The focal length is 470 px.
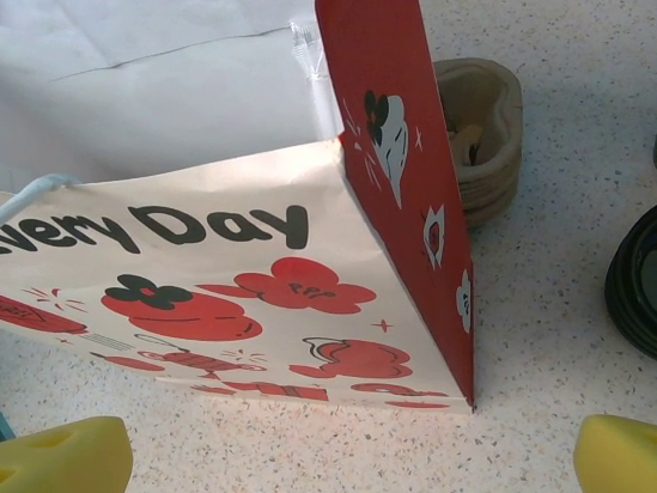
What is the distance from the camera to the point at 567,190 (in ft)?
1.127

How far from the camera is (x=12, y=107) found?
23.7 centimetres

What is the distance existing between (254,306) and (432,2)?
461 millimetres

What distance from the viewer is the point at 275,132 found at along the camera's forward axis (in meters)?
0.242

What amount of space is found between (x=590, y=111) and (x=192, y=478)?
16.34 inches

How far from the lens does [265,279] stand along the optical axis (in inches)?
5.16

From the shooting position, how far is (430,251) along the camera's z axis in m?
0.199

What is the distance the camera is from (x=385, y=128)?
0.153m

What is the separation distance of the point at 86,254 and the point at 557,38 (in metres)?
0.437

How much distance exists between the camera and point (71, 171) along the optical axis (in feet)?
0.867

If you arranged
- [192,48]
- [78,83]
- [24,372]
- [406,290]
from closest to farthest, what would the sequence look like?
1. [406,290]
2. [192,48]
3. [78,83]
4. [24,372]

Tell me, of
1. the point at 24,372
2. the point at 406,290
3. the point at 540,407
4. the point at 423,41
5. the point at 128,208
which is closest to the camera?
the point at 128,208

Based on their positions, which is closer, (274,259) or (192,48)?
(274,259)

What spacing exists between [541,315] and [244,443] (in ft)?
0.742

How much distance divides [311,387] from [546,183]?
234mm

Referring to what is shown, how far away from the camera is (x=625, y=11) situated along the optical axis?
0.407m

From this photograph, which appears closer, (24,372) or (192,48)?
(192,48)

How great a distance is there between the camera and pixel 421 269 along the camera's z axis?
163mm

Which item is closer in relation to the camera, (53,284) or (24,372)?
(53,284)

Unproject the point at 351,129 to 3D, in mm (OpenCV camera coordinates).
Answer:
(5, -23, 95)

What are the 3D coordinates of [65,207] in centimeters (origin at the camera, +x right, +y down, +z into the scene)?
(-6.1, -0.9, 11.0)

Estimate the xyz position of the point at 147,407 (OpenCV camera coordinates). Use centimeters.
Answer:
(-14.6, 13.0, 37.6)

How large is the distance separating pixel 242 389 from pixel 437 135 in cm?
20.7
